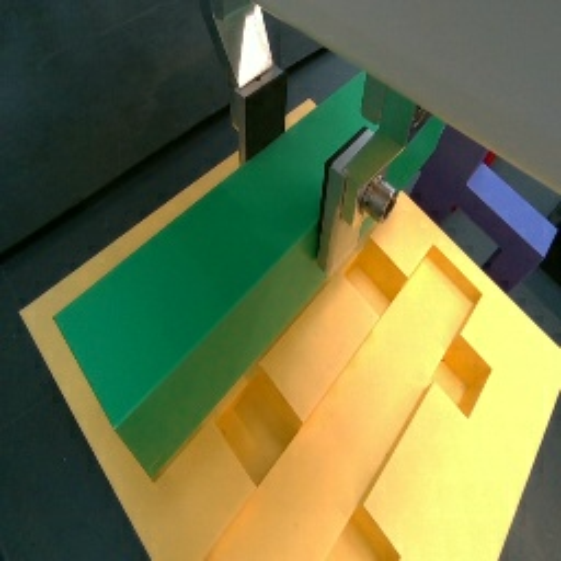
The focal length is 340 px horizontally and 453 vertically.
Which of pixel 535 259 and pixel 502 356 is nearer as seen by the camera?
pixel 502 356

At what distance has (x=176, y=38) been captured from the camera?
0.964 ft

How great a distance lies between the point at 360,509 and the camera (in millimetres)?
168

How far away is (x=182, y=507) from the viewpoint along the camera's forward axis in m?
0.15

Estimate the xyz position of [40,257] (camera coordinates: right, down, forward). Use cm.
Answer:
(-17.1, -1.4, 24.9)

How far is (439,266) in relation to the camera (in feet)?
0.78

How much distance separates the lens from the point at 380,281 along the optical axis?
239mm

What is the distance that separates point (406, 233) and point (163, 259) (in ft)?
0.59

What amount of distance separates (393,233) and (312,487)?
13.5 cm

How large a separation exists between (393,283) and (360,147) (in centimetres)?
13.8

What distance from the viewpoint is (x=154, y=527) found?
0.15 metres

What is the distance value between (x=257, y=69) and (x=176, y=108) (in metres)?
0.20

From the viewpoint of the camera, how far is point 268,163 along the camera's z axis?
0.14 m

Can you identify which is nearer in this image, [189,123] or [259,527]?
[259,527]

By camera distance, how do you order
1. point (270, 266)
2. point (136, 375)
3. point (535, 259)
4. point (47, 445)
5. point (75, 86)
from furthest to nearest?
1. point (75, 86)
2. point (535, 259)
3. point (47, 445)
4. point (270, 266)
5. point (136, 375)

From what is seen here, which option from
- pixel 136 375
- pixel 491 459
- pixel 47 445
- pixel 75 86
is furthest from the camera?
pixel 75 86

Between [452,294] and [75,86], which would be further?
[75,86]

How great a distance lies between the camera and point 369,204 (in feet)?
0.35

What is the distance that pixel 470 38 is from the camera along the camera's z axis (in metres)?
0.05

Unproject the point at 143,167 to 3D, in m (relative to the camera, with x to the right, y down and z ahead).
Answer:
(-0.113, -0.075, 0.296)

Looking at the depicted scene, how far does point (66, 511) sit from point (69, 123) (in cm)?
19.9

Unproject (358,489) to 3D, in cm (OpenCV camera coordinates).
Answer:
(4.3, 7.9, 17.4)

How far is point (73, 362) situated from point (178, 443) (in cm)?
8.3
